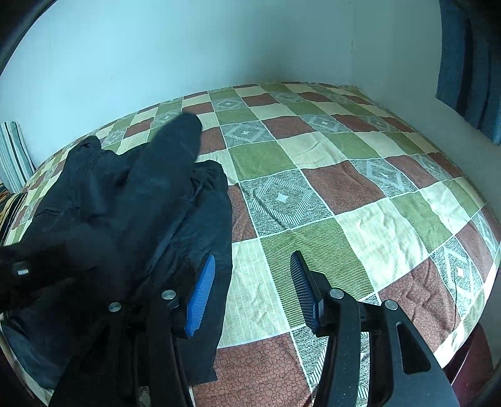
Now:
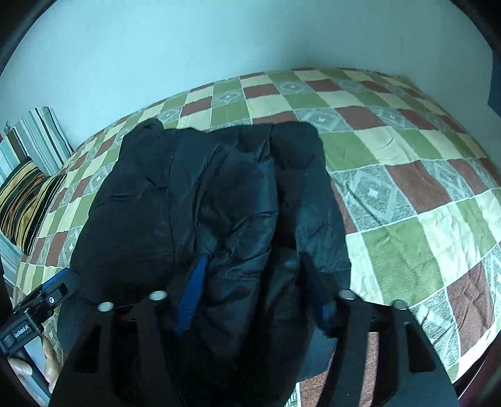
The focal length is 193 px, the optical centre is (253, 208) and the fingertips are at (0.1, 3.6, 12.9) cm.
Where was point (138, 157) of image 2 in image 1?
[70, 175]
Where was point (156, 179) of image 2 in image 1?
[74, 199]
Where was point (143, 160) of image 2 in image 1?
[71, 179]
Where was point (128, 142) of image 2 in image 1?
[68, 160]
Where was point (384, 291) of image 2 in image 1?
[285, 299]
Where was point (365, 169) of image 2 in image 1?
[278, 175]
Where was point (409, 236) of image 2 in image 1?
[322, 239]
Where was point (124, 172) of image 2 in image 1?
[57, 190]
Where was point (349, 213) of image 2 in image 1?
[251, 220]
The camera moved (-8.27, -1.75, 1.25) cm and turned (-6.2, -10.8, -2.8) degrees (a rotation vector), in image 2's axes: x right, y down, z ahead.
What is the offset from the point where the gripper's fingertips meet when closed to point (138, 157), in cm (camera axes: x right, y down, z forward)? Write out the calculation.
Same point in image 1: (70, 175)
Lens distortion: too large to triangulate
Estimated depth ≈ 18.0 cm
Right of the camera ≈ -12.9 cm
Down from the camera ≈ -5.8 cm
From the fingertips = (right, down, depth) − fingertips = (-12.9, -5.8, 18.0) − (0.1, 3.6, 12.9) = (-13.0, -9.4, 5.1) cm
If I closed now, would that point be between the fingertips? no
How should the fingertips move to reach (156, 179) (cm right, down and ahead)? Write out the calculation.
Same point in image 1: (74, 199)
Lens distortion: too large to triangulate
Estimated depth ≈ 15.4 cm
Right of the camera ≈ -8.6 cm
Down from the camera ≈ -2.6 cm
From the fingertips = (right, down, depth) − fingertips = (-8.6, -2.6, 15.4) − (0.1, 3.6, 12.9) = (-8.7, -6.2, 2.5) cm
If I closed now, would that point be between the fingertips? no
